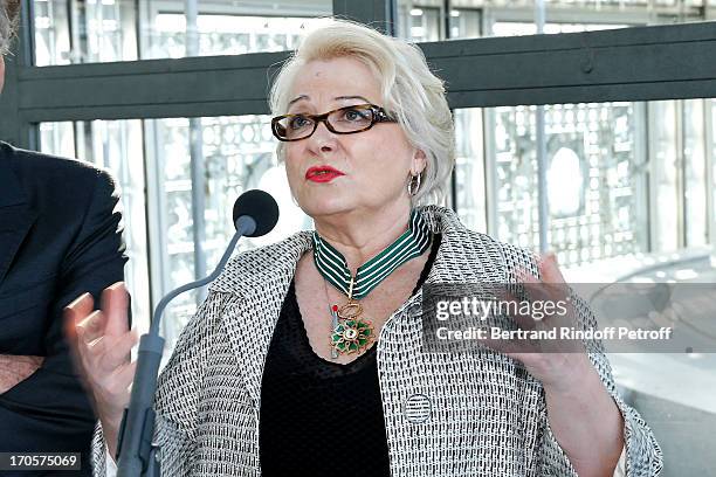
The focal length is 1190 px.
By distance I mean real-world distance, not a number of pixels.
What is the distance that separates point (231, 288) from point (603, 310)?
2.85 ft

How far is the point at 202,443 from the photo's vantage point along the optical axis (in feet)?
7.55

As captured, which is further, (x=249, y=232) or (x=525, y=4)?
(x=525, y=4)

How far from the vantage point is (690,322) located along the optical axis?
2.55 metres

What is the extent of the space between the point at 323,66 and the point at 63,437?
3.18 feet

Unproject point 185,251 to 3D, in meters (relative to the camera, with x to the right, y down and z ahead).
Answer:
(-0.50, 0.04, 3.44)

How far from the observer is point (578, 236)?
9.07 ft

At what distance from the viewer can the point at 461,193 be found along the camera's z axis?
294cm

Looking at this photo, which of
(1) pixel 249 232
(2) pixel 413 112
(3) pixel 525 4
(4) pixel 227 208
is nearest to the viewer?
(1) pixel 249 232

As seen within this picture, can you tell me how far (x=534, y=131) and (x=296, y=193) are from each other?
73 centimetres

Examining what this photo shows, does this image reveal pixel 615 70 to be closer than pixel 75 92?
Yes

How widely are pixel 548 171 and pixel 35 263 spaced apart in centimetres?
119

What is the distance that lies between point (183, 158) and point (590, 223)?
4.13 feet

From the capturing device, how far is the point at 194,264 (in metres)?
3.43

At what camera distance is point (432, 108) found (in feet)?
7.70

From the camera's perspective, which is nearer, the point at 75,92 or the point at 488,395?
the point at 488,395

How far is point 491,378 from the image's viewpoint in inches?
84.4

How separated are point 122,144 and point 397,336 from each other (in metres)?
1.61

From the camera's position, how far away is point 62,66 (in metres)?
3.46

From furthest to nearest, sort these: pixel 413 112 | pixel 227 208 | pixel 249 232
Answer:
pixel 227 208 > pixel 413 112 > pixel 249 232

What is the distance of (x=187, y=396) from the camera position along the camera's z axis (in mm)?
2322

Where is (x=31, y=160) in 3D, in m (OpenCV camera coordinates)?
(-0.76, -0.18, 2.75)

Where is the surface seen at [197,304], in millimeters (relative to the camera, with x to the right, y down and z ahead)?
(-463, 190, 3410)
